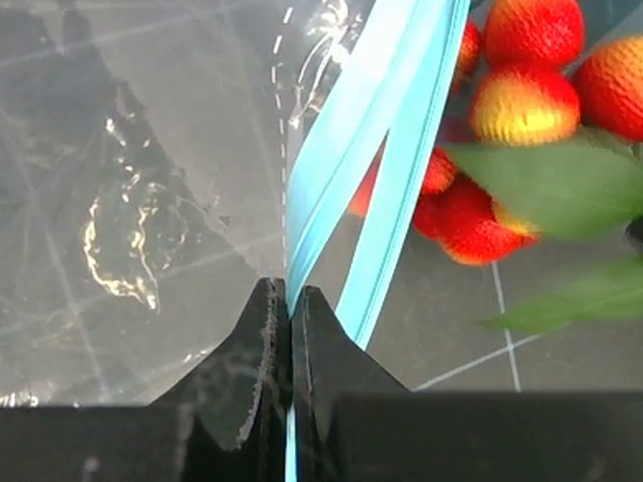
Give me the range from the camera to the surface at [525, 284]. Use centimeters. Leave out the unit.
37.2
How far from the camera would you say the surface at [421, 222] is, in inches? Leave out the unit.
12.2
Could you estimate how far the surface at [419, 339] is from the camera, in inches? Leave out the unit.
14.0
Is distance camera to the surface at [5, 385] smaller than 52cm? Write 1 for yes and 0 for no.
1
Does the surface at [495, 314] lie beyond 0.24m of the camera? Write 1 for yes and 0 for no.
1
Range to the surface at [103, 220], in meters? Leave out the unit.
0.289
